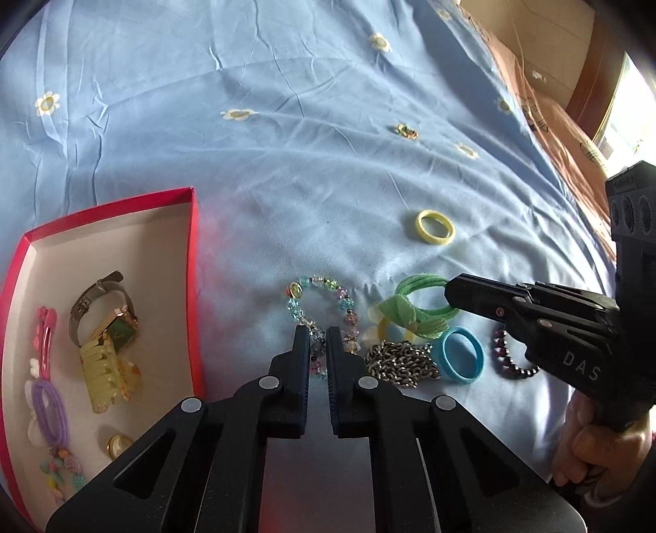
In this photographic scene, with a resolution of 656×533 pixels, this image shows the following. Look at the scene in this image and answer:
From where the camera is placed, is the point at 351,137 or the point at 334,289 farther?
the point at 351,137

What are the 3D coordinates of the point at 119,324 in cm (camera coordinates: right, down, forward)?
(-11.6, 3.3, 11.4)

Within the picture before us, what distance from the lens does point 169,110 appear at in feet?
0.842

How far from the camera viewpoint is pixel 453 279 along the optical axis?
0.133 m

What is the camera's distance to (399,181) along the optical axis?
0.217 metres

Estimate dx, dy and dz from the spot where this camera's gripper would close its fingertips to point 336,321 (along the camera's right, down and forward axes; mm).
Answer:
(13, -3, 22)

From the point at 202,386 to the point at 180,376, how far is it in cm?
1.8

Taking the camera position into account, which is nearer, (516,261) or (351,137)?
(516,261)

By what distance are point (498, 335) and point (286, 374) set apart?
0.161 meters

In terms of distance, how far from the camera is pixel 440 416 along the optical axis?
59 mm

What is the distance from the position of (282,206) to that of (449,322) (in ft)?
0.497

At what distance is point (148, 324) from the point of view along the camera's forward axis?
0.436 ft

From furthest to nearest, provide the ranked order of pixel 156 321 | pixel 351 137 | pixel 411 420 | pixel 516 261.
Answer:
pixel 351 137
pixel 516 261
pixel 156 321
pixel 411 420

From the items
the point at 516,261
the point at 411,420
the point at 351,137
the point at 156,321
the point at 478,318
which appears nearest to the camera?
the point at 411,420

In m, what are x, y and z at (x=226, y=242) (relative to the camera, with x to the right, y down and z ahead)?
(-0.065, -0.019, 0.175)

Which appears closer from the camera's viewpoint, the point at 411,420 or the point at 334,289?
the point at 411,420

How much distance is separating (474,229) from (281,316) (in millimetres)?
193

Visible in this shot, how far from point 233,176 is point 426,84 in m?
0.455

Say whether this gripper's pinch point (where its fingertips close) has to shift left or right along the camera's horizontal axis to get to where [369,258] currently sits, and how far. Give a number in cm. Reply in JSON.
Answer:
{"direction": "right", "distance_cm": 3.9}

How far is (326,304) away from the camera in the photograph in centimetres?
15.8

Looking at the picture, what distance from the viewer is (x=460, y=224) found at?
0.206 m

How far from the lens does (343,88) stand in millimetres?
328

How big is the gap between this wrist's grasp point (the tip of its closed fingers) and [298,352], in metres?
0.033

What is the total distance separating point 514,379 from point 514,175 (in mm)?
328

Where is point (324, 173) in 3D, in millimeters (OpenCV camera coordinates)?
(8, -85, 213)

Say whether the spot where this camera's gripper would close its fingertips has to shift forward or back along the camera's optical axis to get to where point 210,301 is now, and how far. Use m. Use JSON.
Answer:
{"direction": "forward", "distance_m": 0.020}

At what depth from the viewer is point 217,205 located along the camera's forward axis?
192mm
